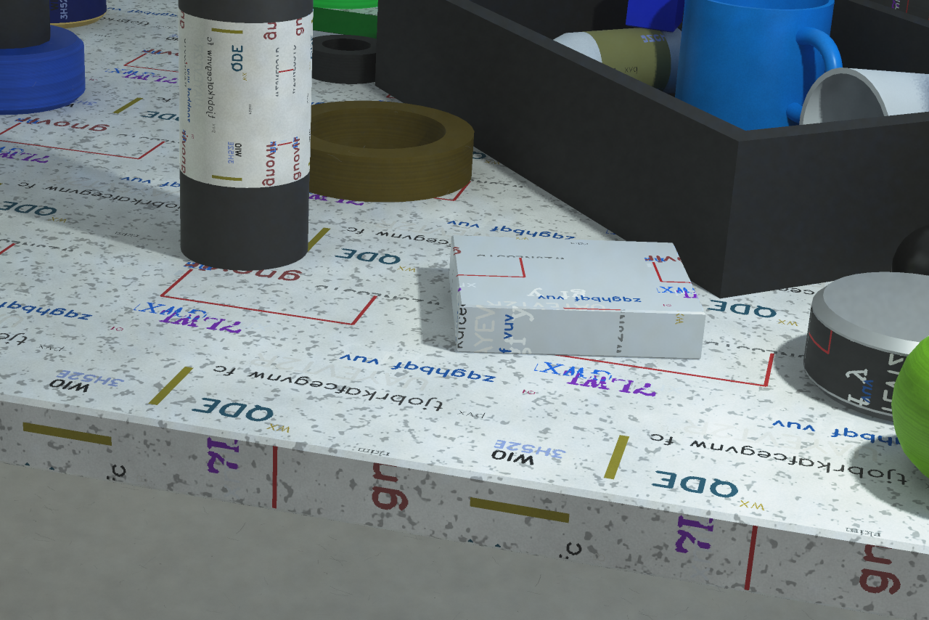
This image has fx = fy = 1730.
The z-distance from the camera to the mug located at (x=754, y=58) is 99.6 centimeters.
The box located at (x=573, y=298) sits 72.3 centimeters from the camera.
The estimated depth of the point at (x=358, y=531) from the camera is 201.8 centimeters.
